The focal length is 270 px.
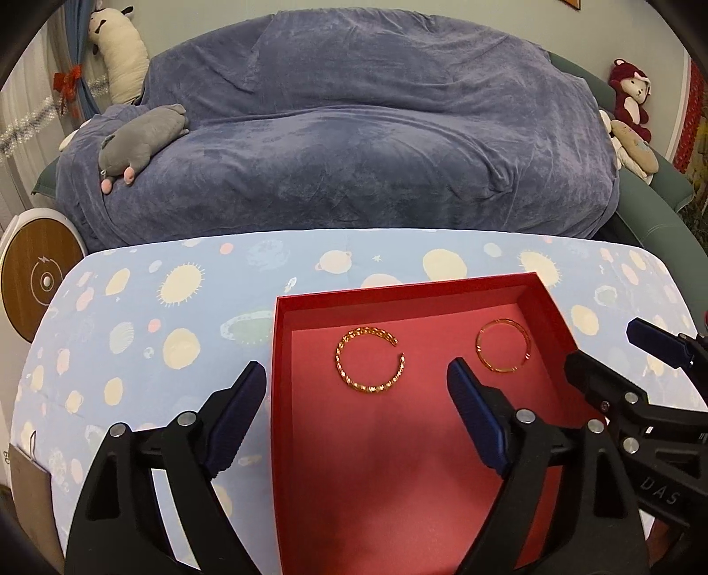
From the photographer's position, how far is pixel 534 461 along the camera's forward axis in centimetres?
5.1

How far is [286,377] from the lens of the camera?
7.76 inches

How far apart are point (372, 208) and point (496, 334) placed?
57.1cm

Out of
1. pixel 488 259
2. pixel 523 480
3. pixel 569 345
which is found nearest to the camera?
pixel 523 480

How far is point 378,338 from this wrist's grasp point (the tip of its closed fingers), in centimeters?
10.8

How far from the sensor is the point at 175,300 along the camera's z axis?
0.267m

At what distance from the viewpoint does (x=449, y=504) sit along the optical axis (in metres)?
0.143

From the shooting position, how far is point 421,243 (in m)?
0.320

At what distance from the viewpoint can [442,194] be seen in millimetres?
708

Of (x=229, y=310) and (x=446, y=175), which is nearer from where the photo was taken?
(x=229, y=310)

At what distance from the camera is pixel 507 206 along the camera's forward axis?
722 millimetres

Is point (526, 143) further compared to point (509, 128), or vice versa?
point (509, 128)

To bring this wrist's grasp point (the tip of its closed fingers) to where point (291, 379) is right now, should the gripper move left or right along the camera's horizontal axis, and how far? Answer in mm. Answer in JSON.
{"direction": "left", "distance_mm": 52}

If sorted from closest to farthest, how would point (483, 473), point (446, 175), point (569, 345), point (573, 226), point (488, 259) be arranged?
point (483, 473)
point (569, 345)
point (488, 259)
point (446, 175)
point (573, 226)

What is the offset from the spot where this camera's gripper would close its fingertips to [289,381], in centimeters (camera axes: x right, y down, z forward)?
(-5.1, 3.9, 7.1)

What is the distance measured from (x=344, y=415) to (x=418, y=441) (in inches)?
2.37

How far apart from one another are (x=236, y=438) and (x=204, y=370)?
167 mm

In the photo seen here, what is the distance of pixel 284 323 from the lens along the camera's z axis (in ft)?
0.703

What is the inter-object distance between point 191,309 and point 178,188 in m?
0.599

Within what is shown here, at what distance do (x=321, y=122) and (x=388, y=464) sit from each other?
869 mm

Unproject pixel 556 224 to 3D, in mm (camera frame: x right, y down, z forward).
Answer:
(725, -226, 767)

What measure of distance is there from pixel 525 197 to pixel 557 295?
23.38 inches

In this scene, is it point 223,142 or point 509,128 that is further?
point 509,128

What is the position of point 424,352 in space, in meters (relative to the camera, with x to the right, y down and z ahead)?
(0.060, 0.056, 0.226)

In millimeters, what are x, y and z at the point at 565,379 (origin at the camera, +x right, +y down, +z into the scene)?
(187, 82, 178)

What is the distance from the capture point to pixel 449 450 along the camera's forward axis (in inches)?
6.73

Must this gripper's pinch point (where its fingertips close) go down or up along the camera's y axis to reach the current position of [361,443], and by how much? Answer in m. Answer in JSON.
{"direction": "down", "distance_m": 0.081}
